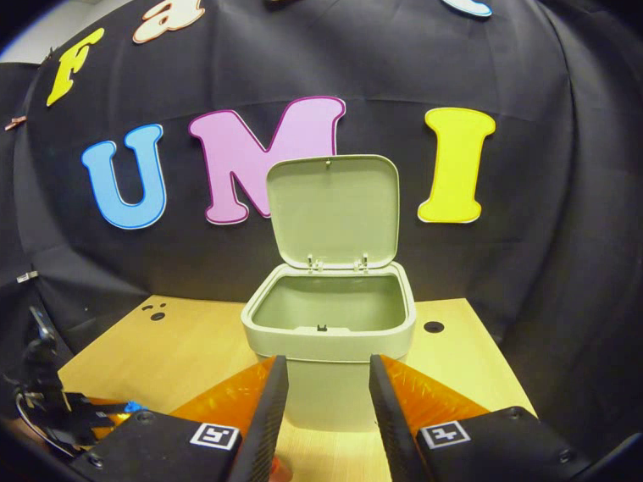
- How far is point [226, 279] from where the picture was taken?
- ~752 mm
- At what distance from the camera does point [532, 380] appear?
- ~511 mm
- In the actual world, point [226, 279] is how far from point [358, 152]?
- ~530 mm
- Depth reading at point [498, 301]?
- ~679 mm
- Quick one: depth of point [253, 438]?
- ~66 mm
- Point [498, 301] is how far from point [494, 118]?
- ~580 mm
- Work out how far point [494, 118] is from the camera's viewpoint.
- ~446 mm
